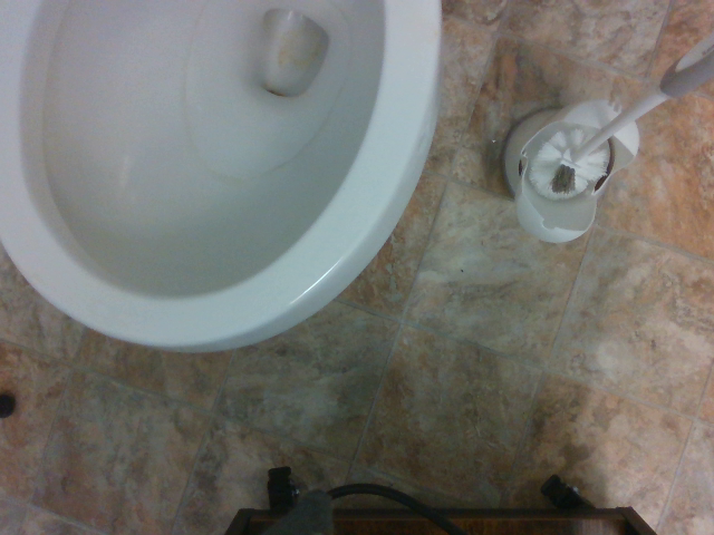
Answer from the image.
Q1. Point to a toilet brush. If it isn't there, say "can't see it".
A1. (569, 166)

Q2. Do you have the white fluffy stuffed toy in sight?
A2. no

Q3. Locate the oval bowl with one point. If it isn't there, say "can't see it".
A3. (213, 167)

